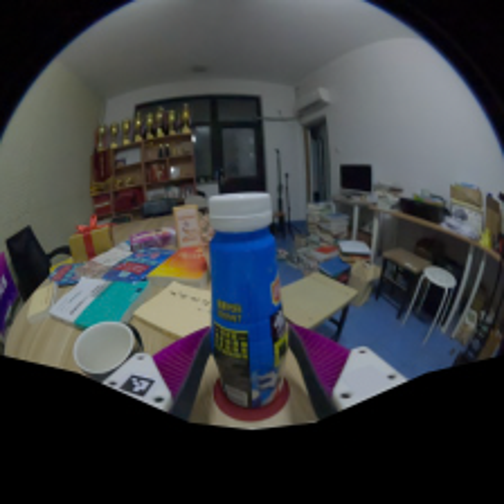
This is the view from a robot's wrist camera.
- how wide would u say the tall blue bottle at (248, 327) is
In centimetres, please. Digits only.
= 4.1
- Depth to the tall blue bottle at (248, 327), please. In centimetres, please. Digits only.
= 11.0
